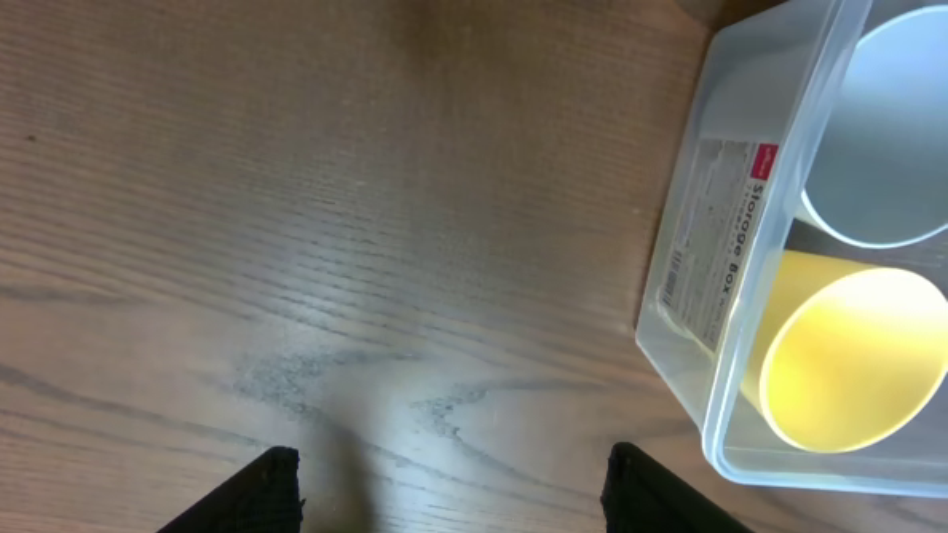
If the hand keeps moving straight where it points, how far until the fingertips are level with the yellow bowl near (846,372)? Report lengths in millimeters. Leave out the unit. 110
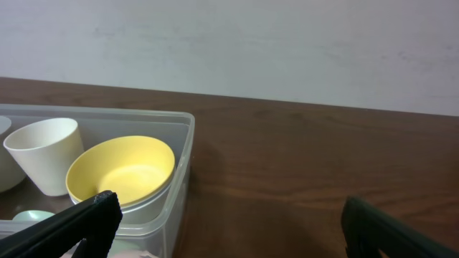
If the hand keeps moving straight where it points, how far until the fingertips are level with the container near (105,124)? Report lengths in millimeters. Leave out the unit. 219
